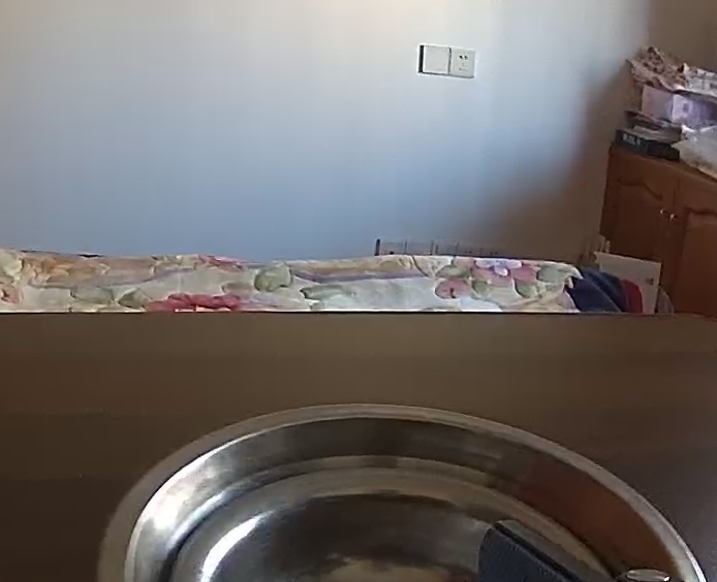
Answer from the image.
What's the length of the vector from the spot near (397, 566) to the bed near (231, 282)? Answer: 1.21 metres.
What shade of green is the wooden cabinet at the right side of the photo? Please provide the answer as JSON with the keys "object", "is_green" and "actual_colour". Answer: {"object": "wooden cabinet", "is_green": false, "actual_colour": "reddish brown"}
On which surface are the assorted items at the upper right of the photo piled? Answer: The assorted items are piled on top of the wooden cabinet.
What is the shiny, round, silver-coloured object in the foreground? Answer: It is a metal bowl or basin.
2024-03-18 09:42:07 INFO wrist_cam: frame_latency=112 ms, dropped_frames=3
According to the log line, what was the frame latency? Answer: The frame latency was 112 ms.
